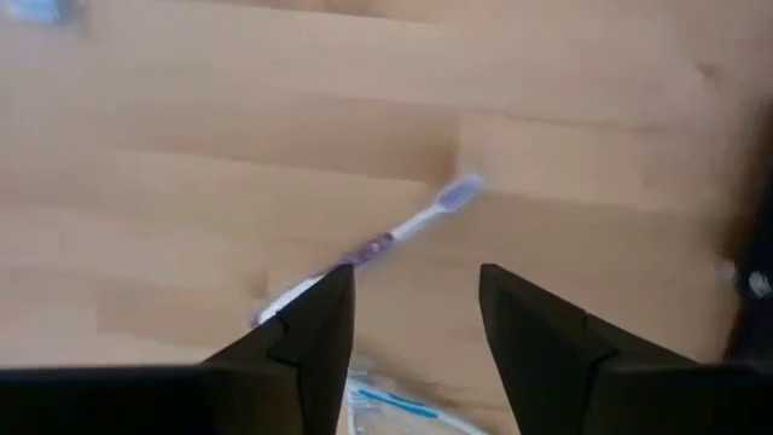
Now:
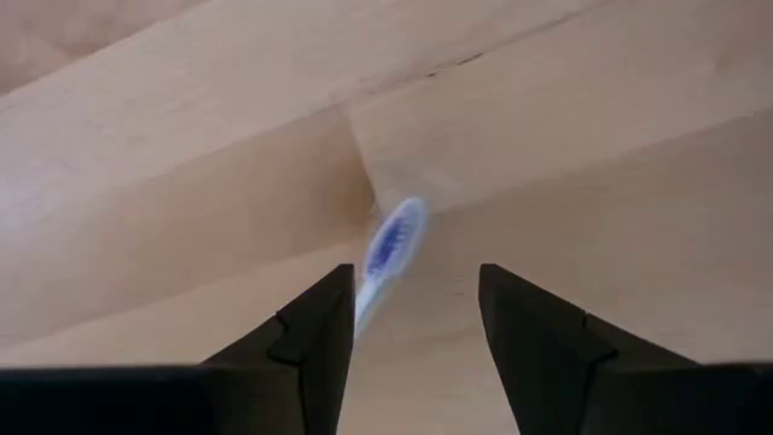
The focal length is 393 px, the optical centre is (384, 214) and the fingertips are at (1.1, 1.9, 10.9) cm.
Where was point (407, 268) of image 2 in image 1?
[458, 212]
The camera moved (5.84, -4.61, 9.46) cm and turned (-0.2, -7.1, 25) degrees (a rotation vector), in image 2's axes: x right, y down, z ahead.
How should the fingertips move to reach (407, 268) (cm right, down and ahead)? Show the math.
Match in image 1: (458, 212)
Lens distortion: small
Corrected for the turn = (458, 212) rotated by (0.2, 7.1, -25) degrees = (500, 168)
Shift in y = 168 - 268 = -100 px
Pixels from centre = 168 - 214 = -46 px
Depth = (focal length × move down - pixels from centre × move ahead) / shift = (393 × (-4.61) - (-46) × 9.46) / (-100) = (-1811.73 - (-435.16)) / (-100) = -1376.57 / (-100) = 13.8 cm
Right of the camera = (x - centre x) × depth / focal length = (407 - 384) × 13.8 / 393 = 0.8 cm
Down from the camera = (y - centre y) × depth / focal length = (268 - 214) × 13.8 / 393 = 1.9 cm
From the fingertips = (right, down, depth) - fingertips = (0.8, 1.9, 13.8) - (1.1, 1.9, 10.9) = (-0.3, 0.0, 2.9) cm
Is that point where the fingertips would close? no
